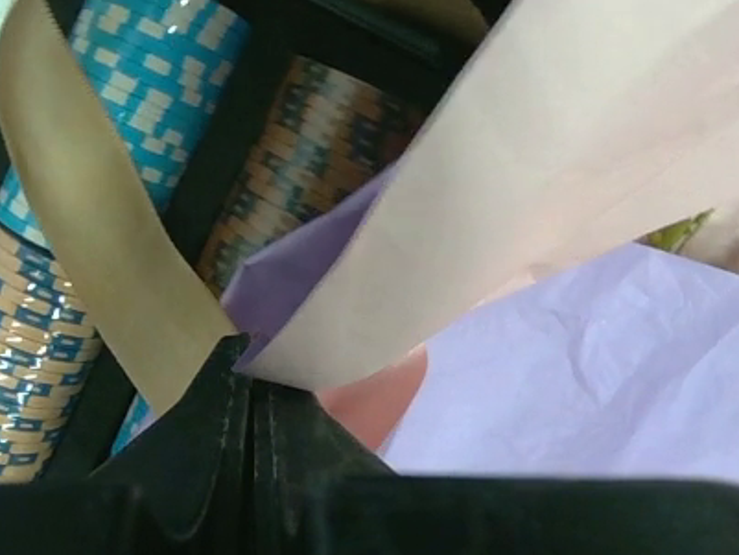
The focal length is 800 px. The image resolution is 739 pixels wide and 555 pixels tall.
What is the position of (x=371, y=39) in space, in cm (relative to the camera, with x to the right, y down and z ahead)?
(0.0, -5.8, 19.3)

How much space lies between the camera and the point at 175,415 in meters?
0.101

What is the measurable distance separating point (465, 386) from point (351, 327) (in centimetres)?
11.5

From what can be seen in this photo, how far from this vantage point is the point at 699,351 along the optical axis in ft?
0.807

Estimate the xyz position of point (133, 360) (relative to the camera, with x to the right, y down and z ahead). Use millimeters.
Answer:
(-56, 19, 182)

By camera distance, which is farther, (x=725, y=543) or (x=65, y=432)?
(x=65, y=432)

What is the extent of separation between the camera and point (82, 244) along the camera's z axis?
0.174 m

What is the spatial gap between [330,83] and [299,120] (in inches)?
0.43

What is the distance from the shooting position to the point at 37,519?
0.105ft

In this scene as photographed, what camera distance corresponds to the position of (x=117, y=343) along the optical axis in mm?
181

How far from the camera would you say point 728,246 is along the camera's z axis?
0.261 m

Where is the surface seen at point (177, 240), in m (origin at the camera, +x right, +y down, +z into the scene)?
(-0.048, -0.009, 0.194)

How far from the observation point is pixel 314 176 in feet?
0.593

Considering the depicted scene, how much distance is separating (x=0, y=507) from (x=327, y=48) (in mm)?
173

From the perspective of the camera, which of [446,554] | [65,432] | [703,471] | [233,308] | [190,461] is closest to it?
[446,554]

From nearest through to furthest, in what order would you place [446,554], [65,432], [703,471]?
[446,554], [65,432], [703,471]

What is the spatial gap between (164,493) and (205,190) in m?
0.126

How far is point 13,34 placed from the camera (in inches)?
6.70

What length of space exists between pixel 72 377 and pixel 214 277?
0.144 ft

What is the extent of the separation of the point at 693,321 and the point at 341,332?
6.05 inches

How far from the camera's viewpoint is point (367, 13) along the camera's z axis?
191 mm

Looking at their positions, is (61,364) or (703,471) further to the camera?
(703,471)

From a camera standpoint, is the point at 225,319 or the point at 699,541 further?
the point at 225,319
